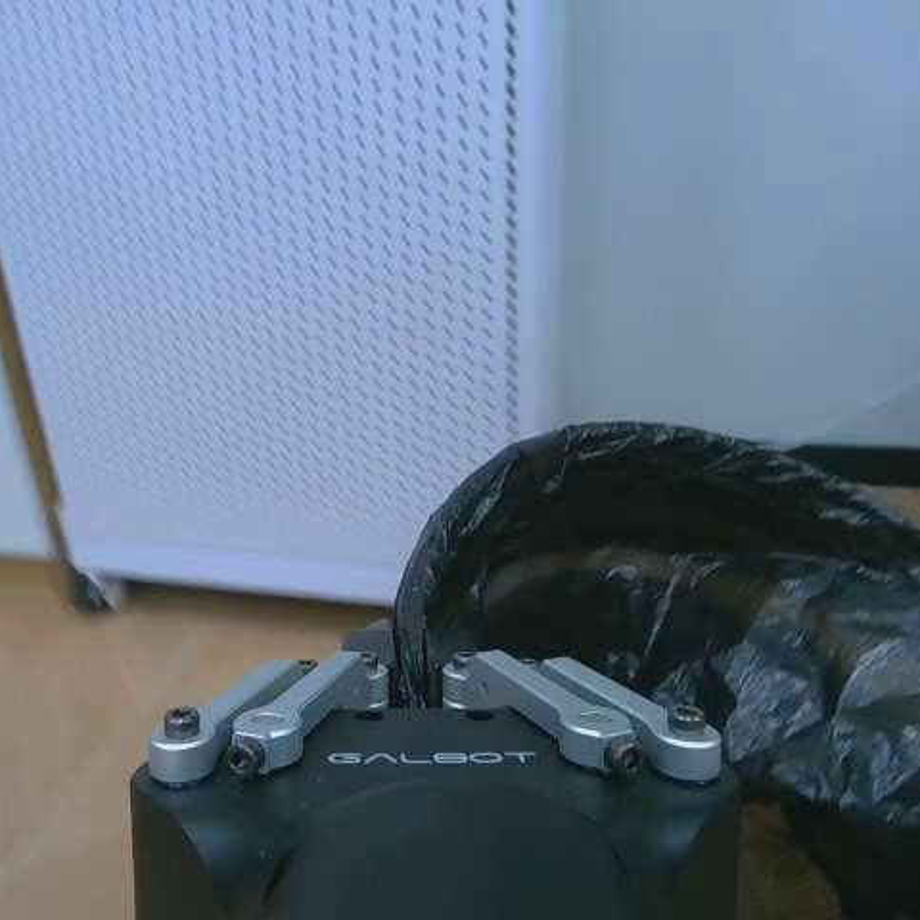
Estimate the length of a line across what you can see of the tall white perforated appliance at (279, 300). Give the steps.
True size ≈ 55.8 cm
Edges: (12, 300), (560, 300)
Size in pixels = 560 - 12 = 548 px
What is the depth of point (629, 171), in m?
1.014
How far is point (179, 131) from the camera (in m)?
0.662
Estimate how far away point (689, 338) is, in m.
1.079
